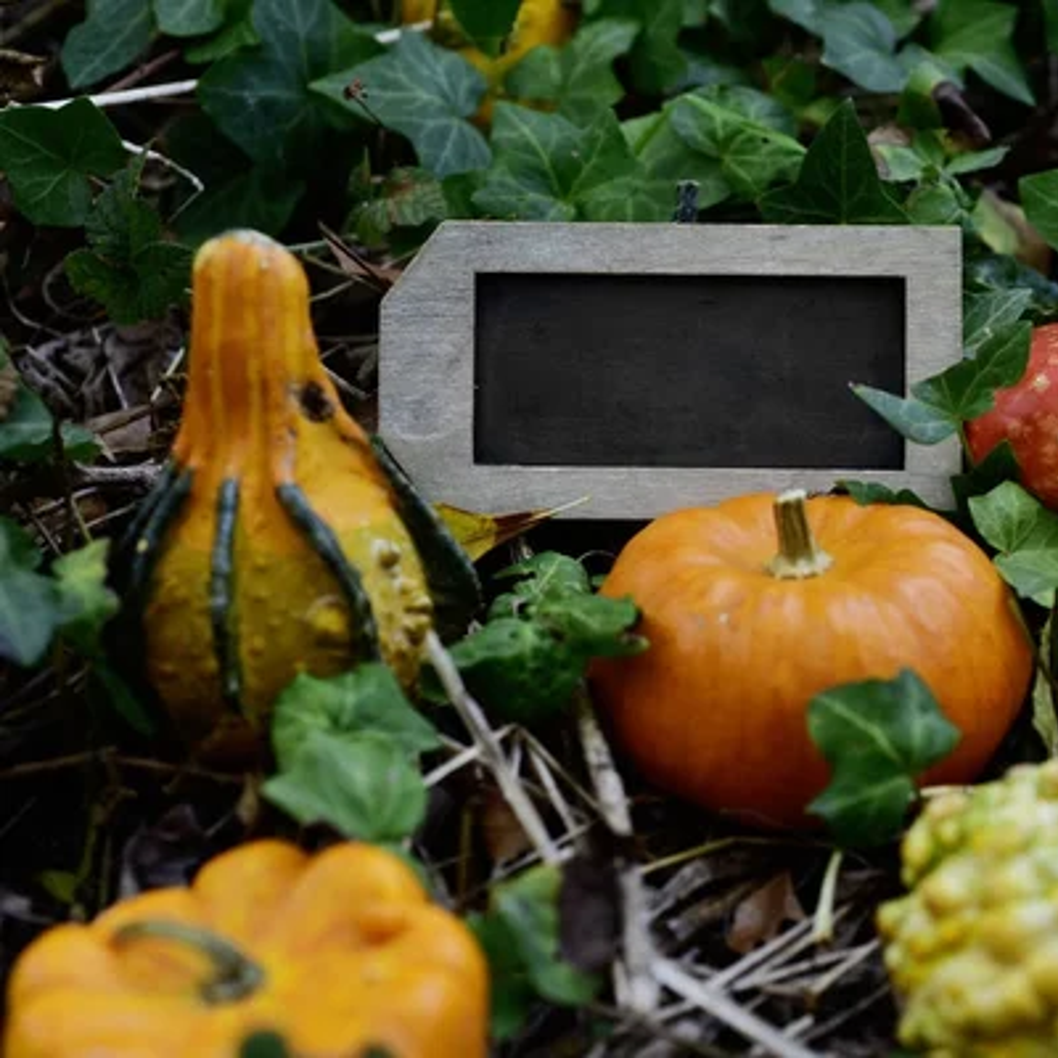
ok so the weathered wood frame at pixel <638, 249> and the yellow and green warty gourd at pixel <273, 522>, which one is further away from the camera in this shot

The weathered wood frame

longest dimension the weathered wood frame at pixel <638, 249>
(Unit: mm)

Approximately 153mm

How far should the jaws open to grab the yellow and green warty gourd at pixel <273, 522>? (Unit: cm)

Approximately 7.0cm

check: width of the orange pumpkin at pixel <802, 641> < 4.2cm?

No

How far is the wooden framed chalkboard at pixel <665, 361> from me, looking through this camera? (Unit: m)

Approximately 0.690m

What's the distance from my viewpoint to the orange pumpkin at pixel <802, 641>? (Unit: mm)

Approximately 612mm

